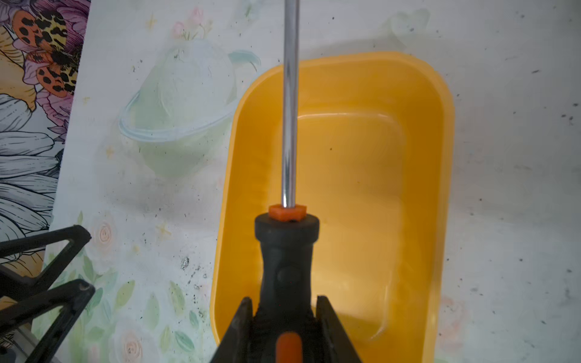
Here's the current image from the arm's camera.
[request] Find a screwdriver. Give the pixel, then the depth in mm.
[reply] (x=284, y=251), 75 millimetres
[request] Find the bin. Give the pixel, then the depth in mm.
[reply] (x=448, y=157), 124 millimetres
